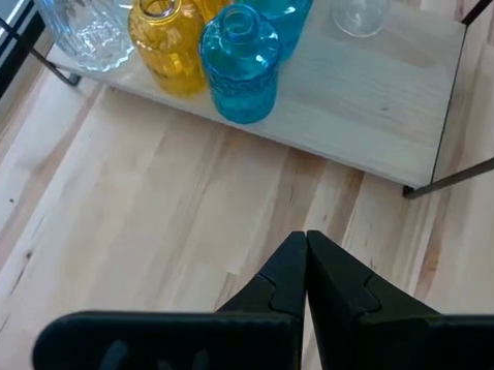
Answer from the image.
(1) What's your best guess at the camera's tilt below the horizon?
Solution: 77 degrees
